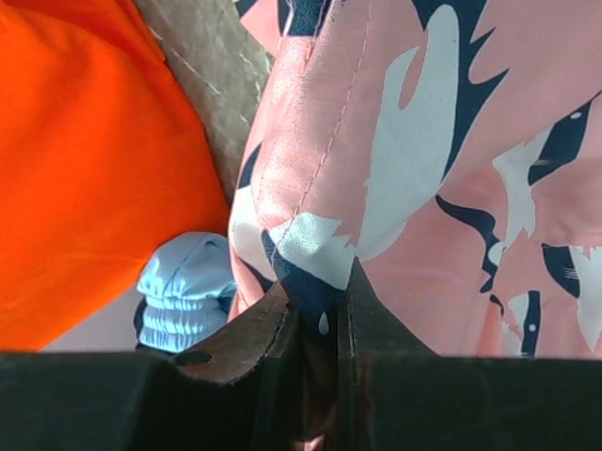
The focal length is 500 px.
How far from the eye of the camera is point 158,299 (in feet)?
1.411

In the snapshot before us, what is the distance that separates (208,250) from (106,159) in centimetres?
11.3

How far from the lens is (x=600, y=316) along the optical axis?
24.3 cm

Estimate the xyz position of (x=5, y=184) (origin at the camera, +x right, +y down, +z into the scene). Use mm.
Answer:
(-189, -27, 332)

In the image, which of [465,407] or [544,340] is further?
[544,340]

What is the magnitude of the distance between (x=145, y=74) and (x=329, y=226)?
350 millimetres

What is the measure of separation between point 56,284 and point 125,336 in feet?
1.618

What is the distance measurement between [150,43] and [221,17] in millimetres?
84

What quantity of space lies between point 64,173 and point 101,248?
0.062 meters

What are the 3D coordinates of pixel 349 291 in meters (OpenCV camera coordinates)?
(0.011, 0.014, 0.109)

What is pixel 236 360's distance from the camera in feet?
0.241

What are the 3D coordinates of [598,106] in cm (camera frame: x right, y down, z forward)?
(12.6, -5.0, 19.6)

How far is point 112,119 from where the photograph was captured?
37.5cm

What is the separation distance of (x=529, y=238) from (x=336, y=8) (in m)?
0.193

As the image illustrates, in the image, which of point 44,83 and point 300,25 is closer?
point 300,25

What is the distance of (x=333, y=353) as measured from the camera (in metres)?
0.076

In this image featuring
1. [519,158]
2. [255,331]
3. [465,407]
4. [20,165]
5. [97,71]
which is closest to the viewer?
[465,407]

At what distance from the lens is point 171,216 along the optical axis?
427mm

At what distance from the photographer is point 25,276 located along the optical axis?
343 millimetres

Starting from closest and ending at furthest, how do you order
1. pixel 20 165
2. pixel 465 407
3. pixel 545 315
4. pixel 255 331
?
pixel 465 407, pixel 255 331, pixel 545 315, pixel 20 165

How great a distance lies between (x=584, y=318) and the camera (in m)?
0.247

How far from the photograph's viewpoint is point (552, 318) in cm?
25.3
